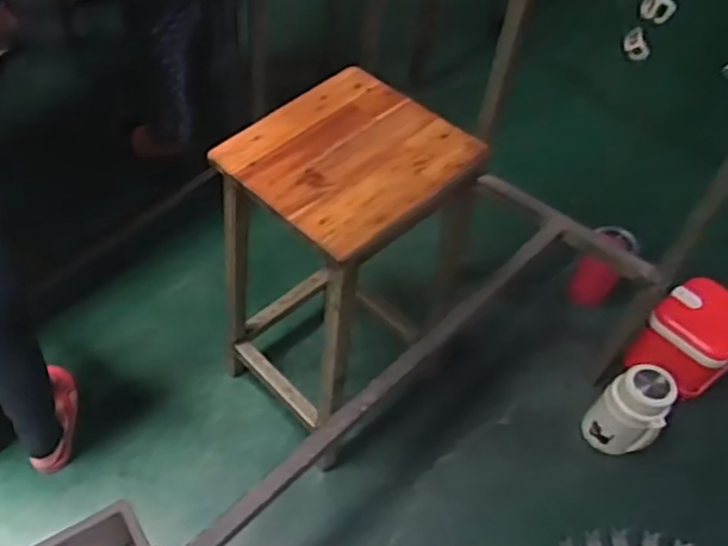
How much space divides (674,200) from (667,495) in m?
0.575

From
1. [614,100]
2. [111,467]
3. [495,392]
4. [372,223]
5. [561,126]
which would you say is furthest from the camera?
[561,126]

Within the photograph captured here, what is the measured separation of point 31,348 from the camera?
111.8cm

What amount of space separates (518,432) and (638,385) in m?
0.265

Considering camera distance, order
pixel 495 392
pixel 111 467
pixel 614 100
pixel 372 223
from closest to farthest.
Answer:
pixel 372 223, pixel 111 467, pixel 495 392, pixel 614 100

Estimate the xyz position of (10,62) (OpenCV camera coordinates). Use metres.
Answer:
(-1.095, -0.652, 2.081)

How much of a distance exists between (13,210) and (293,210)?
1.518m

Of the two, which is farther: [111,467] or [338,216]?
[111,467]

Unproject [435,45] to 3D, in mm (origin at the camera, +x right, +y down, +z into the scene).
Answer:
(185, -651, 2208)

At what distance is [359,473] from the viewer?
1.366 meters

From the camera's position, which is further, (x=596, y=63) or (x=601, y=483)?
(x=596, y=63)

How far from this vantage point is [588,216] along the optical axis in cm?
193.0

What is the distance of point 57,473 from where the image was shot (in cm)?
134.0

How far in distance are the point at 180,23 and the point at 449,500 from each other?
120.6 centimetres

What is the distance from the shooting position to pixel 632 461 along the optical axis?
139.3 centimetres

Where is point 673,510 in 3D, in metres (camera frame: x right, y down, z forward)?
(0.512, 0.412, 1.318)

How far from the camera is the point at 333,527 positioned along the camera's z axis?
4.292 feet

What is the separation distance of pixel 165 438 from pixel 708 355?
1021 mm

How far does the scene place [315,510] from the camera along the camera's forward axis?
51.80 inches

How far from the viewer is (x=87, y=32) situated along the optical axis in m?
2.219

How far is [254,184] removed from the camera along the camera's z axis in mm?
993

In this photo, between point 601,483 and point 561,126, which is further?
point 561,126

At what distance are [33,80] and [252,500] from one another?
1.730 meters
